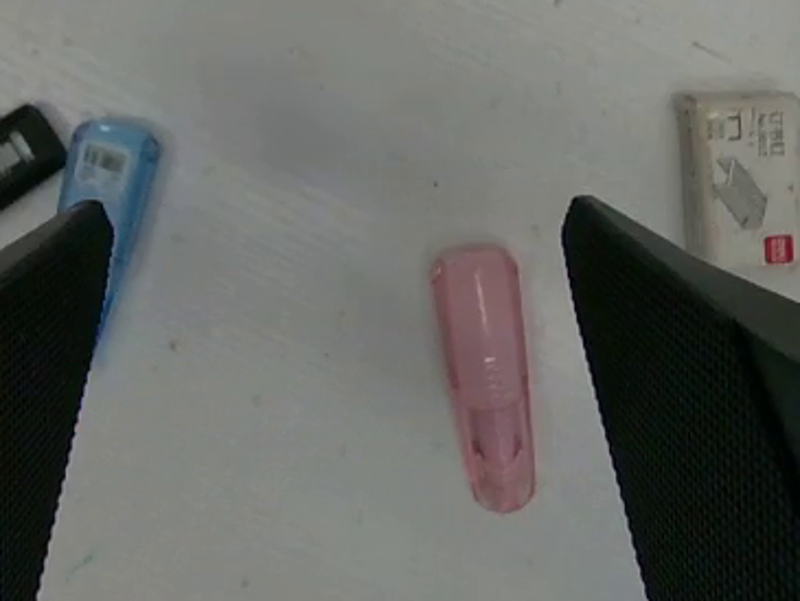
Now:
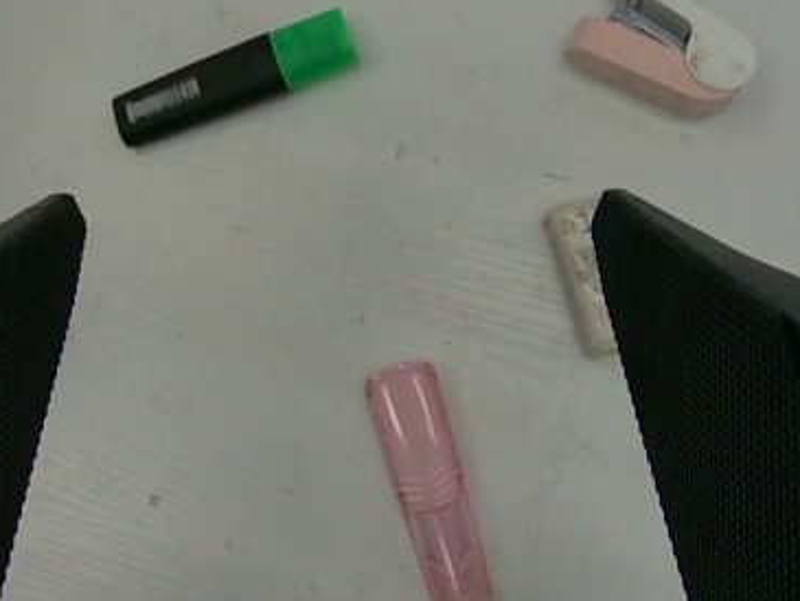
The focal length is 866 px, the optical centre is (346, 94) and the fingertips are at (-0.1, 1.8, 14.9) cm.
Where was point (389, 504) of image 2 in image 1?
[440, 385]
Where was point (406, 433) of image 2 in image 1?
[469, 326]
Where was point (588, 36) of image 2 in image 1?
out of view
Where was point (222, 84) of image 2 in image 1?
out of view
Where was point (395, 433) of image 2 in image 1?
[457, 324]
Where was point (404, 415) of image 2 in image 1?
[470, 307]
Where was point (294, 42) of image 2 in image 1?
out of view
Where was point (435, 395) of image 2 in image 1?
[509, 291]
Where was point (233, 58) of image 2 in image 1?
out of view
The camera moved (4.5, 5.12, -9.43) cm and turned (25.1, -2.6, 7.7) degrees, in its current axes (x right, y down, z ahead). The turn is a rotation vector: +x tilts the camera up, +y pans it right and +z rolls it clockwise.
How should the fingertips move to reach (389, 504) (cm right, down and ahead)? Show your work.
Match in image 1: (440, 385)
Lens distortion: small
Corrected for the turn = (440, 385) rotated by (-25.1, 2.6, -7.7) degrees = (597, 898)
Parallax in y = 898 - 504 = 394 px
Pixels from centre = 898 - 94 = 804 px
Depth = (focal length * move down - pixels from centre * move ahead) / parallax = (866 * 5.12 - 804 * (-9.43)) / 394 = (4433.92 - (-7581.72)) / 394 = 12015.64 / 394 = 30.5 cm
Right of the camera ≈ 1.6 cm
Down from the camera ≈ 14.6 cm
Offset = (right, down, depth) - fingertips = (1.6, 14.6, 30.5) - (-0.1, 1.8, 14.9) = (1.7, 12.8, 15.6) cm
Between the fingers? no
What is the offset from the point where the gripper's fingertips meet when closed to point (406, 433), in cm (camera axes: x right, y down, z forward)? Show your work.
Match in image 1: (469, 326)
Lens distortion: small
Corrected for the turn = (469, 326) rotated by (-25.1, 2.6, -7.7) degrees = (616, 797)
Parallax in y = 797 - 433 = 364 px
Pixels from centre = 797 - 94 = 703 px
Depth = (focal length * move down - pixels from centre * move ahead) / parallax = (866 * 5.12 - 703 * (-9.43)) / 364 = (4433.92 - (-6629.29)) / 364 = 11063.21 / 364 = 30.4 cm
Right of the camera = (x - centre x) * depth / focal length = (406 - 346) * 30.4 / 866 = 2.1 cm
Down from the camera = (y - centre y) * depth / focal length = (433 - 94) * 30.4 / 866 = 11.9 cm
Offset = (right, down, depth) - fingertips = (2.1, 11.9, 30.4) - (-0.1, 1.8, 14.9) = (2.2, 10.1, 15.5) cm
Between the fingers? no
